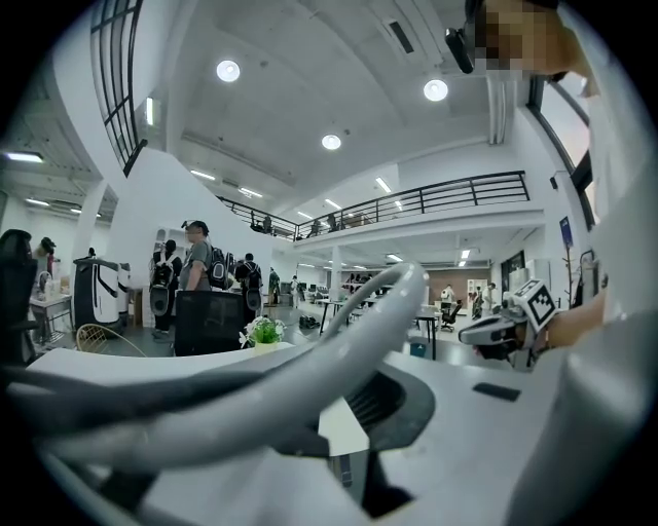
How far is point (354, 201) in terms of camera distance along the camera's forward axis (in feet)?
22.425

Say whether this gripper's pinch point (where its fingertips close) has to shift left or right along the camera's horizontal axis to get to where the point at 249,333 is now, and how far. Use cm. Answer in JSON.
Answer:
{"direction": "left", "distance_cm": 37.1}

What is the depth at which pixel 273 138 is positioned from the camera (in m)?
4.349

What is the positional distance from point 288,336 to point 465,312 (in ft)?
24.467

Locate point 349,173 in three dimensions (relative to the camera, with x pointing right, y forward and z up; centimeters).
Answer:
(69.4, 525.0, 330.8)

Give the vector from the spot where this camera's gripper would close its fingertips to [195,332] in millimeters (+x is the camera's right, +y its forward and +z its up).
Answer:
(-892, 668, -410)

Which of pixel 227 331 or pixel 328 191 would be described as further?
pixel 328 191

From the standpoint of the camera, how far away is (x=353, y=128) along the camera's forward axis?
3937mm

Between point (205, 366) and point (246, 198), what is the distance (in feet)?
27.609

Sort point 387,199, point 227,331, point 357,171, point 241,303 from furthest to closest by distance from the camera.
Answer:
point 357,171, point 387,199, point 241,303, point 227,331

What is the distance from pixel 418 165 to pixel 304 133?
3.789 metres

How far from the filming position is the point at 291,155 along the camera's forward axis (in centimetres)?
507.9

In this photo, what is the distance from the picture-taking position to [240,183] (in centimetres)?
624.5

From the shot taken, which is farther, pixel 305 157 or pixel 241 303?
pixel 305 157

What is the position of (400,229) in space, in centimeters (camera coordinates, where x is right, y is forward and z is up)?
(177.7, 368.7, 83.0)

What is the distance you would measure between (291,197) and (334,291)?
5.783 meters

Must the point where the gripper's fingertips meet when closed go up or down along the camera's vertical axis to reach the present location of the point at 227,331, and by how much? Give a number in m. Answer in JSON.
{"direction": "down", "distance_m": 0.444}

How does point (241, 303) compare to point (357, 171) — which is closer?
point (241, 303)

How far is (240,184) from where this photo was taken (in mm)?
6301

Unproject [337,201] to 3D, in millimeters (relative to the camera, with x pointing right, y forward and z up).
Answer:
(348, 6954, 2830)

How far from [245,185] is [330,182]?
163.62 inches

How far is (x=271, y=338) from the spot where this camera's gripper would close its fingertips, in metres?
0.674

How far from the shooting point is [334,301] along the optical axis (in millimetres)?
3248

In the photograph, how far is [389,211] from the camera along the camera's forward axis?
13.959 feet

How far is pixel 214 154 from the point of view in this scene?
449.1 centimetres

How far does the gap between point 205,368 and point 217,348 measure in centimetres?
51.1

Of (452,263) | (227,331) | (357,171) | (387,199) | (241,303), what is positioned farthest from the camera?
(452,263)
